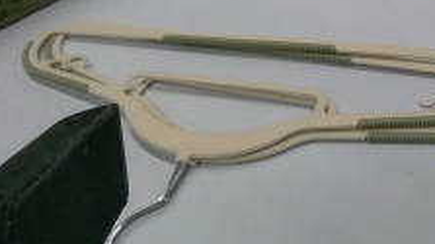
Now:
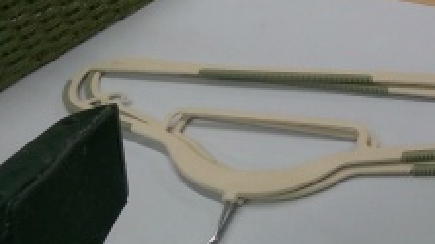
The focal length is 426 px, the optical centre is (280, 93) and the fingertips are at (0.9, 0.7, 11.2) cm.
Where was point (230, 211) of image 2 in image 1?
[181, 172]
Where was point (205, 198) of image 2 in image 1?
[158, 158]
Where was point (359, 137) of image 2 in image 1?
[317, 104]
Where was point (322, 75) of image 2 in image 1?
[286, 43]
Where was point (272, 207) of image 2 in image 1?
[224, 170]
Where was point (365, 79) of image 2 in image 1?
[329, 49]
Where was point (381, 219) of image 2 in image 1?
[332, 183]
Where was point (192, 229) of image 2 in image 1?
[141, 188]
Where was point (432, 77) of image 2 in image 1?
[395, 48]
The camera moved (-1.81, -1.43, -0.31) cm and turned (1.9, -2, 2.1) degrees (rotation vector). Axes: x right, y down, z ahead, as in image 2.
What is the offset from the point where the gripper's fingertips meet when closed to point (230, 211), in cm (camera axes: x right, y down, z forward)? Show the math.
In image 1: (181, 172)
Lens distortion: small
Without the rotation = (181, 172) rotated by (-1.9, 2, -2.1) degrees = (199, 189)
Parallax in x = 199 - 230 = -31 px
Pixels from centre = 199 - 280 = -81 px
Depth = (focal length · move right - pixels from centre · move ahead) / parallax = (426 · (-1.81) - (-81) · (-0.31)) / (-31) = (-771.06 - 25.11) / (-31) = -796.17 / (-31) = 25.7 cm
Right of the camera = (x - centre x) · depth / focal length = (230 - 280) · 25.7 / 426 = -3.0 cm
Down from the camera = (y - centre y) · depth / focal length = (211 - 93) · 25.7 / 426 = 7.1 cm
Offset = (right, down, depth) - fingertips = (-3.0, 7.1, 25.7) - (0.9, 0.7, 11.2) = (-3.9, 6.4, 14.5) cm
Between the fingers? no
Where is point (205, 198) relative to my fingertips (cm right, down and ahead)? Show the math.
In image 1: (158, 158)
Lens distortion: small
Without the rotation = (158, 158) rotated by (-1.9, 2, -2.1) degrees = (176, 176)
Parallax in x = 176 - 205 = -29 px
Pixels from centre = 176 - 280 = -104 px
Depth = (focal length · move right - pixels from centre · move ahead) / parallax = (426 · (-1.81) - (-104) · (-0.31)) / (-29) = (-771.06 - 32.24) / (-29) = -803.3 / (-29) = 27.7 cm
Right of the camera = (x - centre x) · depth / focal length = (205 - 280) · 27.7 / 426 = -4.9 cm
Down from the camera = (y - centre y) · depth / focal length = (198 - 93) · 27.7 / 426 = 6.8 cm
Offset = (right, down, depth) - fingertips = (-4.9, 6.8, 27.7) - (0.9, 0.7, 11.2) = (-5.8, 6.1, 16.5) cm
Between the fingers? no
